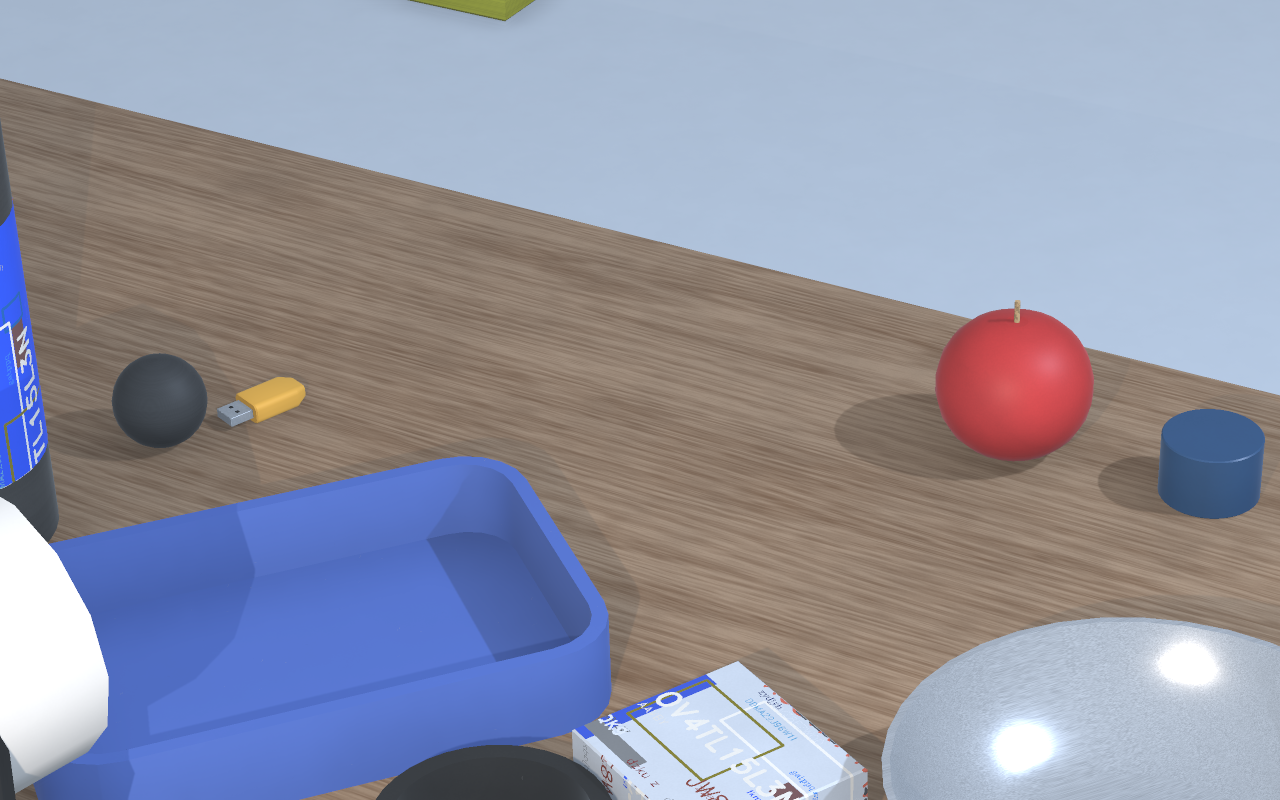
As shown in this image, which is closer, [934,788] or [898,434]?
[934,788]

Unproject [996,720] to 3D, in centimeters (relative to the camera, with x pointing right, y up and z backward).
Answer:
(13.5, -12.2, -118.4)

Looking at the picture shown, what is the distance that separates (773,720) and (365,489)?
0.766 feet

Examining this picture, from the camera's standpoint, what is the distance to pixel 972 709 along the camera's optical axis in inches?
46.46

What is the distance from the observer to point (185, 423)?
1397 millimetres

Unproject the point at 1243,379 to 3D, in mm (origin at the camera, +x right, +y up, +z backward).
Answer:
(588, 20, -3034)

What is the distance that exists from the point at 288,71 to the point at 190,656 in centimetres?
248.9

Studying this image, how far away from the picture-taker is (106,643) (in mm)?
1281

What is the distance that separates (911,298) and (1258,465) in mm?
1856

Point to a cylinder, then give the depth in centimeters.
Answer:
(1211, 463), 132.8 centimeters

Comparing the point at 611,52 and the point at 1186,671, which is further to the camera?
the point at 611,52

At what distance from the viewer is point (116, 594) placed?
129.9cm

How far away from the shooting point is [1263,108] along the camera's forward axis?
3543 mm

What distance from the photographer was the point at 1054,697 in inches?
47.02

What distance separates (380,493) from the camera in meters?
1.321

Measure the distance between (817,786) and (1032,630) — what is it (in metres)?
0.114

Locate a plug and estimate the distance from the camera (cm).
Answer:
(263, 401), 142.9 cm

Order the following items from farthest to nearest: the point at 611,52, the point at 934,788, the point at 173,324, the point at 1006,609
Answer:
the point at 611,52 > the point at 173,324 > the point at 1006,609 > the point at 934,788

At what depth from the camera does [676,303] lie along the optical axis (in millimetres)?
1517
